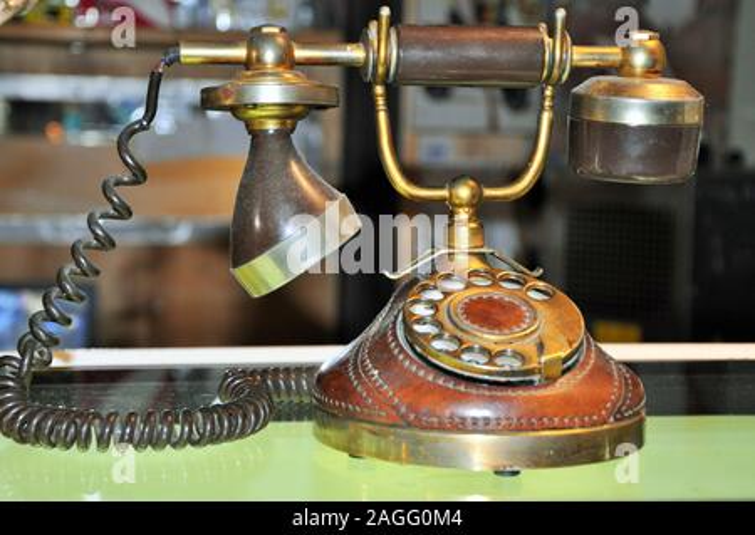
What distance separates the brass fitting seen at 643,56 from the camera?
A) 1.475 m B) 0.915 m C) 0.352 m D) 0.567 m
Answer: B
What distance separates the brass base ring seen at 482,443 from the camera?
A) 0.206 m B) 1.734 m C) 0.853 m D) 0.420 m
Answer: C
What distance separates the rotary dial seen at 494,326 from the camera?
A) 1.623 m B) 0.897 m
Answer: B
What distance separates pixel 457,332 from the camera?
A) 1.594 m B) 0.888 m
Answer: B
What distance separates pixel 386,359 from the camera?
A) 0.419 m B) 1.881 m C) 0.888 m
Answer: C
